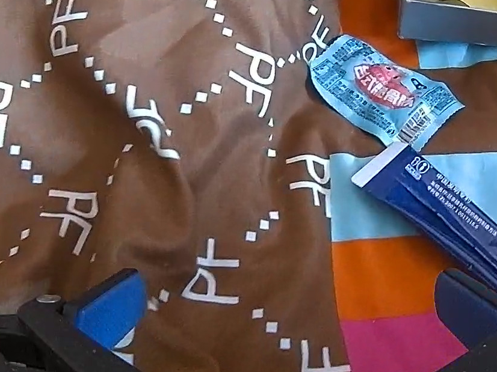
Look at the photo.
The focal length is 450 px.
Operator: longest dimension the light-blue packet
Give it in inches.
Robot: 3.5 inches
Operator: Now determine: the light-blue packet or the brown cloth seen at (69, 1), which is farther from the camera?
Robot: the light-blue packet
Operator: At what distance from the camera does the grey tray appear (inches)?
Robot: 10.4 inches
